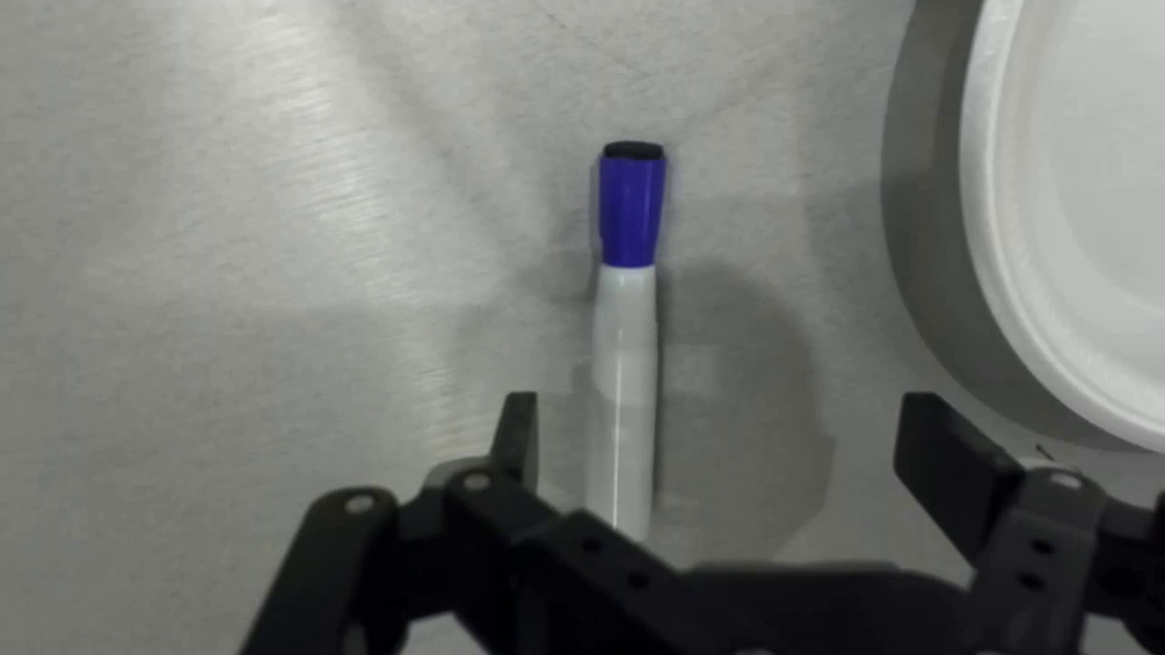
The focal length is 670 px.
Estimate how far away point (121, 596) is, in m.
0.24
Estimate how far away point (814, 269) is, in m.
0.20
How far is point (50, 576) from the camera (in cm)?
24.0
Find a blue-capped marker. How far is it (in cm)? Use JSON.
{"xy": [633, 165], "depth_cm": 17.2}
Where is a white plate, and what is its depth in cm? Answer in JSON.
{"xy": [1061, 157], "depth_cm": 18.7}
